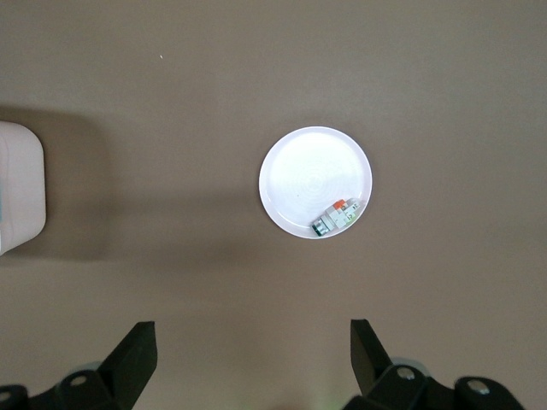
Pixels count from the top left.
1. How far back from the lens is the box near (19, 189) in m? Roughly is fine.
0.48 m
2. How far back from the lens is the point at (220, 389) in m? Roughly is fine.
0.63 m
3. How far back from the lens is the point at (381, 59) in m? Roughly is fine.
0.52 m
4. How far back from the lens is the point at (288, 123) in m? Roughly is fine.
0.54 m
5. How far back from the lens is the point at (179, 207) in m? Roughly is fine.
0.57 m
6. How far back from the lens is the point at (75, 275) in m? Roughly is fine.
0.59 m
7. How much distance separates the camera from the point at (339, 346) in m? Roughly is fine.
0.61 m
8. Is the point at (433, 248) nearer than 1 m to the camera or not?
yes
